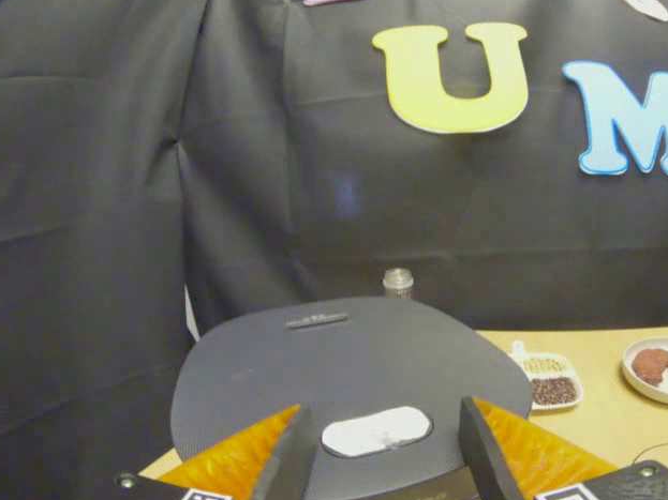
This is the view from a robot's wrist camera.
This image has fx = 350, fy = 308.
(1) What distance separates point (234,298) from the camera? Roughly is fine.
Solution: 91 cm
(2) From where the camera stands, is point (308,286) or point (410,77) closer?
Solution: point (410,77)
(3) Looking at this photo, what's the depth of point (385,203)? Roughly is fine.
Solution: 70 cm
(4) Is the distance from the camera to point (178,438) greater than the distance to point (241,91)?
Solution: no
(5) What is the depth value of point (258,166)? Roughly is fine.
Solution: 81 cm
